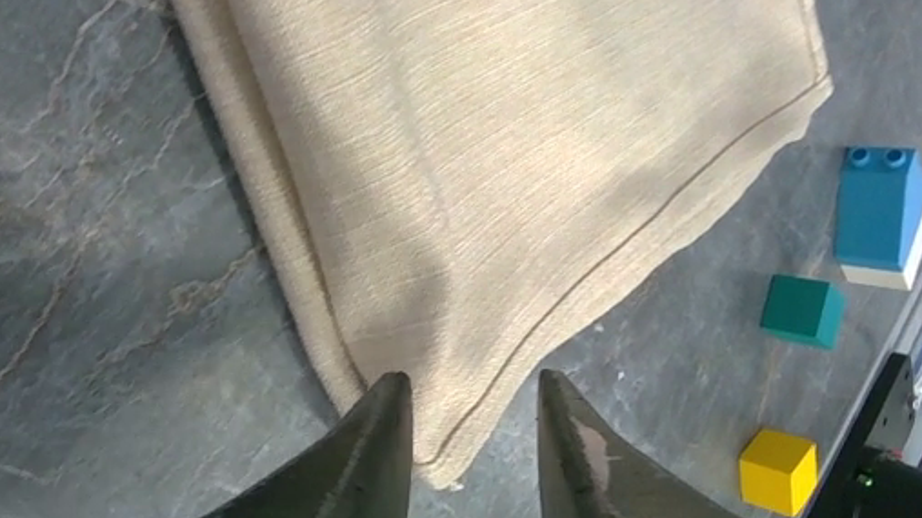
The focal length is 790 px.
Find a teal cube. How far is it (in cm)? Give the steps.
Pixel: (804, 306)
Endpoints: (766, 302), (839, 318)
Span in pixels = √((839 − 766)² + (318 − 302)²) = 75 px
True span ≈ 3.1 cm
Depth = focal length × true span ÷ span in pixels = 790 × 3.1 ÷ 75 = 32.7 cm
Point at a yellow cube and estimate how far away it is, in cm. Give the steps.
Pixel: (777, 464)
Endpoints: (741, 459), (815, 484)
Span in pixels = √((815 − 741)² + (484 − 459)²) = 78 px
True span ≈ 3.6 cm
Depth = focal length × true span ÷ span in pixels = 790 × 3.6 ÷ 78 = 36.5 cm
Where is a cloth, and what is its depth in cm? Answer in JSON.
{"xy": [504, 33], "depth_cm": 20.6}
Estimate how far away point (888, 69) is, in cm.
41.9
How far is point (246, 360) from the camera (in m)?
0.167
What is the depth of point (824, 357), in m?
0.415
